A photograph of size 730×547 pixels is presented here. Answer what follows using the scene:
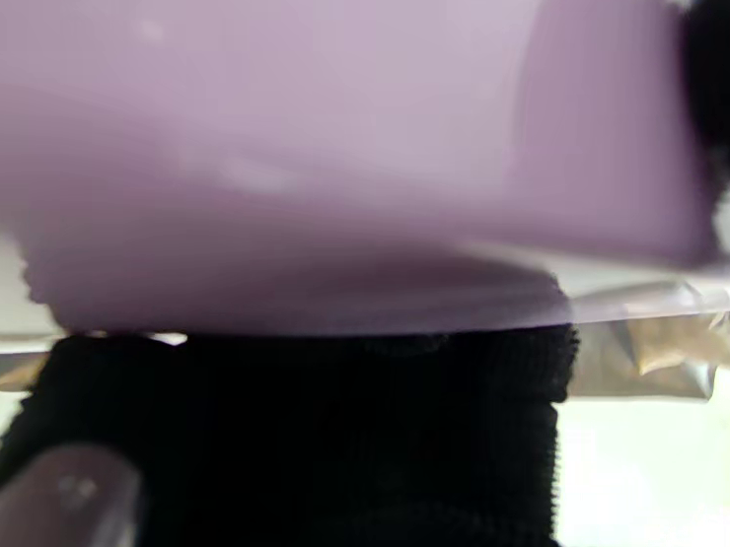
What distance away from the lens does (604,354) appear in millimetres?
635

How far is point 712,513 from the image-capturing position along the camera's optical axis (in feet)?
2.311

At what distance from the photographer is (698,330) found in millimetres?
721

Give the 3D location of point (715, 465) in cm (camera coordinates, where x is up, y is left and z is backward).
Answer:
(-23.7, -43.0, -72.1)

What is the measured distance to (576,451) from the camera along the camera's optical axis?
23.38 inches

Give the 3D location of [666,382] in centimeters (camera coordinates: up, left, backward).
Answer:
(-13.0, -35.9, -69.2)

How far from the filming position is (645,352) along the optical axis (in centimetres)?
67.7

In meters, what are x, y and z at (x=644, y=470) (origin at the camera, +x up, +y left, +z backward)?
(-0.222, -0.313, -0.652)

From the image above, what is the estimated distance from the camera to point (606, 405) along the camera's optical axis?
629 mm

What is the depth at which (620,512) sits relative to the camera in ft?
2.040

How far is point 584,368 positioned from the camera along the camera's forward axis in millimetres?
615

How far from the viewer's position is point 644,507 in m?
0.643
